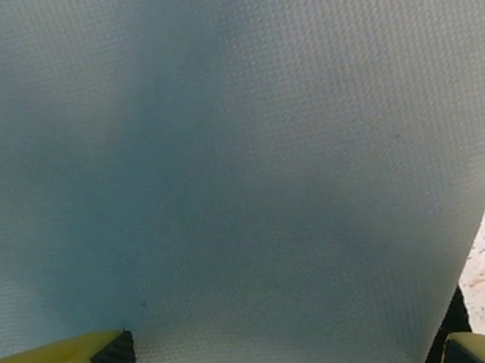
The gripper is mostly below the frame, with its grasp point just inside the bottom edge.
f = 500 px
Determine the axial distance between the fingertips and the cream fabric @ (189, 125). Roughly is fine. 2 cm
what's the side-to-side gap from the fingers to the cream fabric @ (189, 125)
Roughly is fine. 2 cm to the left
